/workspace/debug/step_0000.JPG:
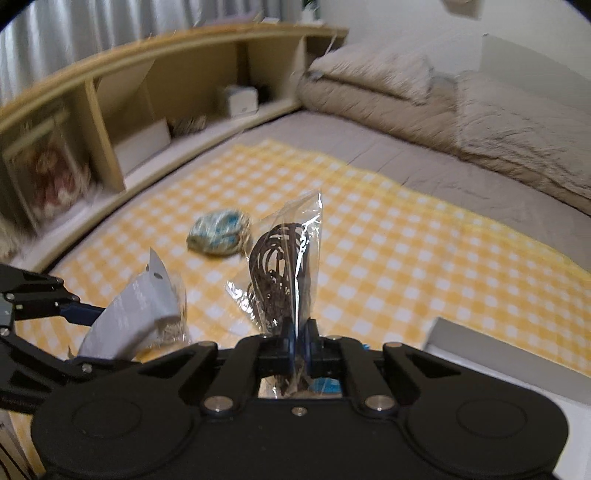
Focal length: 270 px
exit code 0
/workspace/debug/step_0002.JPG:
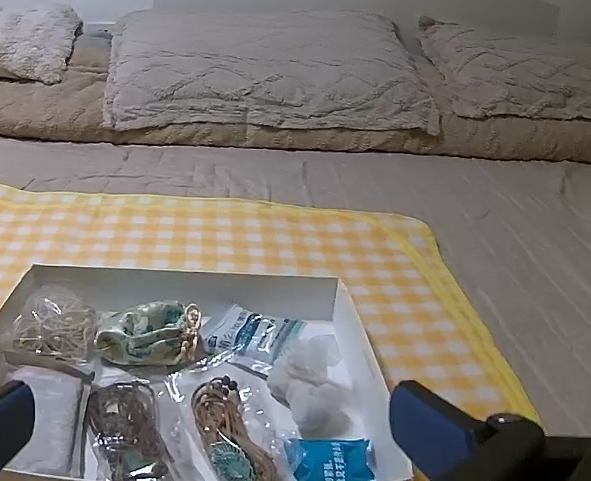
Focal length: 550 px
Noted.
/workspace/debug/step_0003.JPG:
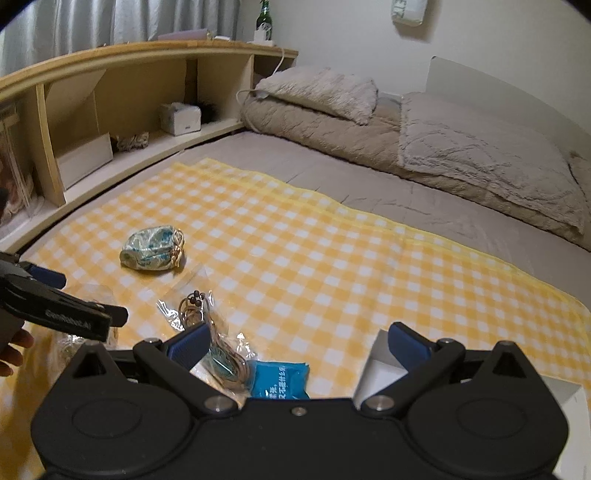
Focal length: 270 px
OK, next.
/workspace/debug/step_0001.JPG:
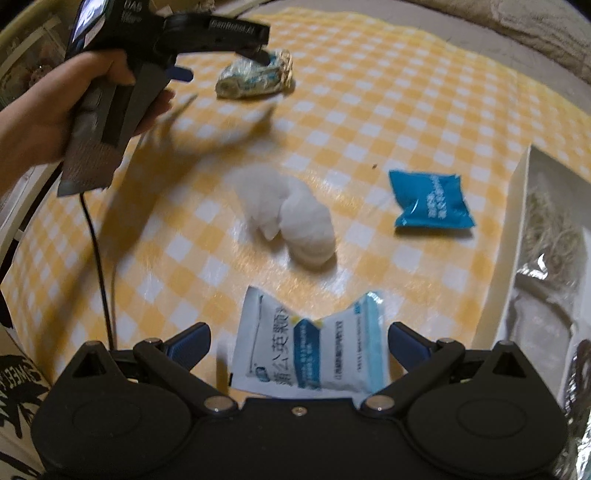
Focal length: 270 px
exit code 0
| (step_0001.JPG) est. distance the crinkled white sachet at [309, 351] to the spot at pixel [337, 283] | 0.060 m |
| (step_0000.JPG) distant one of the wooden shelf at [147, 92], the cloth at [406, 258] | The wooden shelf |
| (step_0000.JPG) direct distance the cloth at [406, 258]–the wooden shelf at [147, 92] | 0.705 m |
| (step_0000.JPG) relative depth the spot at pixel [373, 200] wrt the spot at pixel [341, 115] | -0.295 m |
